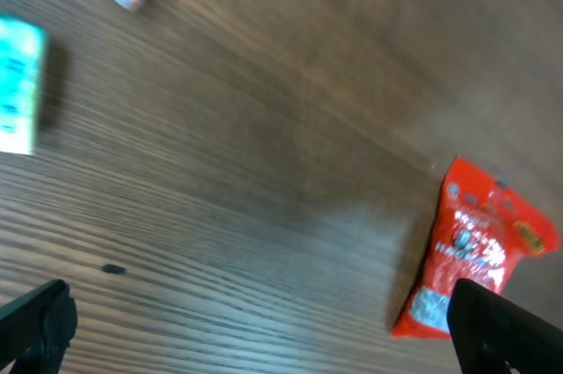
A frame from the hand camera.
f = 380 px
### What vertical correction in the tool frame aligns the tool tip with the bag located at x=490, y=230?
11.3 cm down.

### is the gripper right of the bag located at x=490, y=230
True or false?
False.

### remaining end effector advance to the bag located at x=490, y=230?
18.6 cm.

